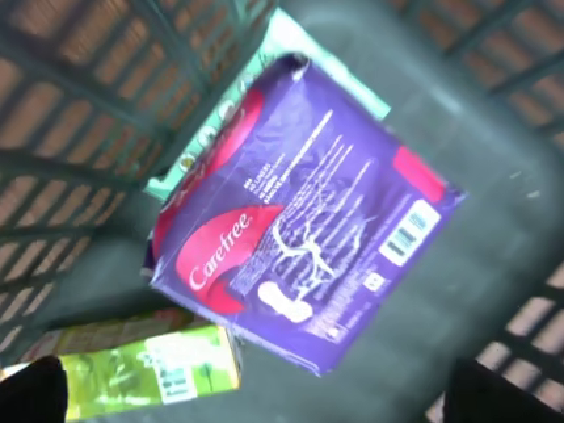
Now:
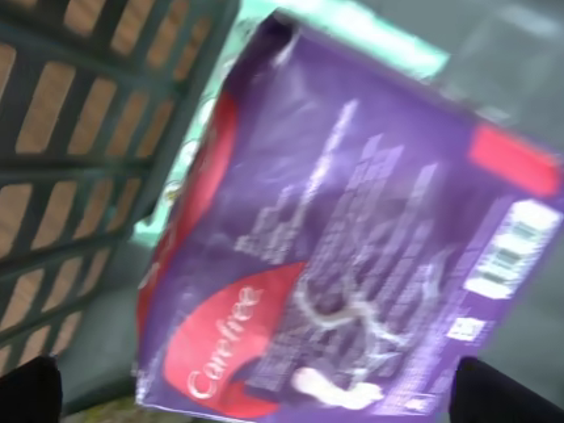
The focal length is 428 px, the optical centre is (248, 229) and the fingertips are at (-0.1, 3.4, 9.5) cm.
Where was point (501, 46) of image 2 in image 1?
[426, 113]
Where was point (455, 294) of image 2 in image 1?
[370, 252]
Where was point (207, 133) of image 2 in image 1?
[238, 111]
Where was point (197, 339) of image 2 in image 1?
[204, 243]
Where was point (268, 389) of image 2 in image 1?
[241, 292]
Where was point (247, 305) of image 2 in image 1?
[241, 227]
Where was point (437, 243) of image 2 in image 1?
[366, 213]
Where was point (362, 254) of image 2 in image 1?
[321, 209]
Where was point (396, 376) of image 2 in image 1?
[325, 303]
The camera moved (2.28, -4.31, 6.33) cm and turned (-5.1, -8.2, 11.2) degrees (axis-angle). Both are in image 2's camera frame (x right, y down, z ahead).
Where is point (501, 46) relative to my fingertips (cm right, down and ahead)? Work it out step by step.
Match in image 1: (426, 113)
Lens distortion: small
Without the rotation = (426, 113) rotated by (5.1, 8.2, -11.2) degrees = (477, 18)
Parallax in y = 18 - 46 = -28 px
Pixels from centre = 18 - 229 = -211 px
Depth = (focal length * move down - pixels from centre * move ahead) / parallax = (428 * (-4.31) - (-211) * 6.33) / (-28) = (-1844.68 - (-1335.63)) / (-28) = -509.05 / (-28) = 18.2 cm
Right of the camera ≈ 10.9 cm
Down from the camera ≈ -7.9 cm
From the fingertips = (right, down, depth) - fingertips = (10.9, -7.9, 18.2) - (-0.1, 3.4, 9.5) = (11.0, -11.3, 8.7) cm
If I closed now, would that point be between the fingertips? no
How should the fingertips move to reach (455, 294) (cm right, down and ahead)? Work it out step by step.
Match in image 1: (370, 252)
Lens distortion: small
Without the rotation = (370, 252) rotated by (5.1, 8.2, -11.2) degrees = (438, 183)
Parallax in y = 183 - 294 = -111 px
Pixels from centre = 183 - 229 = -46 px
Depth = (focal length * move down - pixels from centre * move ahead) / parallax = (428 * (-4.31) - (-46) * 6.33) / (-111) = (-1844.68 - (-291.18)) / (-111) = -1553.5 / (-111) = 14.0 cm
Right of the camera = (x - centre x) * depth / focal length = (455 - 248) * 14.0 / 428 = 6.8 cm
Down from the camera = (y - centre y) * depth / focal length = (294 - 229) * 14.0 / 428 = 2.1 cm
From the fingertips = (right, down, depth) - fingertips = (6.8, 2.1, 14.0) - (-0.1, 3.4, 9.5) = (6.9, -1.3, 4.5) cm
If I closed now, would that point be between the fingertips? no
